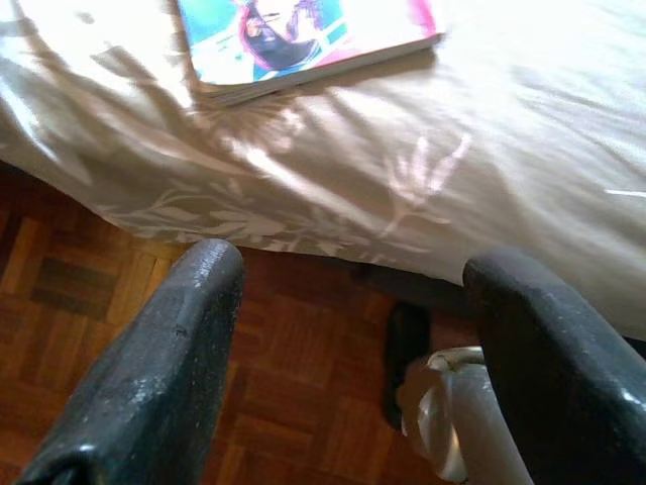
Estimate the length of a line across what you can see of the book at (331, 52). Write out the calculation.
Physical span ≈ 13.0 cm
Edge pixels: (191, 52), (408, 52)
Span in the image = 408 - 191 = 217 px
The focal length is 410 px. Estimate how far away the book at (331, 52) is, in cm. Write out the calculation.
Depth = focal length × physical span / span in the image = 410 × 13.0 / 217 = 24.6 cm
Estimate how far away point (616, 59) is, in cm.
24.6
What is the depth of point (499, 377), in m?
0.086
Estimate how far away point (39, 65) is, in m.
0.254
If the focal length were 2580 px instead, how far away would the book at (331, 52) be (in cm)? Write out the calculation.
Depth = focal length × physical span / span in the image = 2580 × 13.0 / 217 = 154.6 cm
